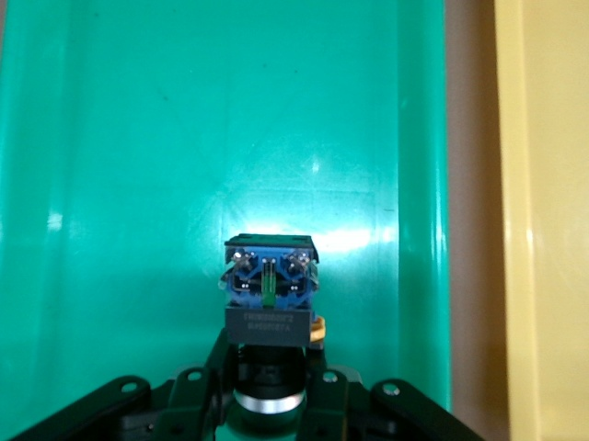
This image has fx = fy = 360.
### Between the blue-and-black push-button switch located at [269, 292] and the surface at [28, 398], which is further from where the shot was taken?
the surface at [28, 398]

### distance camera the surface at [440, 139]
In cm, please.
approx. 19.3 centimetres

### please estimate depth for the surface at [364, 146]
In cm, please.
approx. 21.6 centimetres

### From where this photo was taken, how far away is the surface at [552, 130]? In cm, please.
approx. 21.5 centimetres

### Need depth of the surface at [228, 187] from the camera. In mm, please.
approx. 214 millimetres

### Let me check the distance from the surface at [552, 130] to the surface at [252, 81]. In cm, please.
approx. 18.7 centimetres

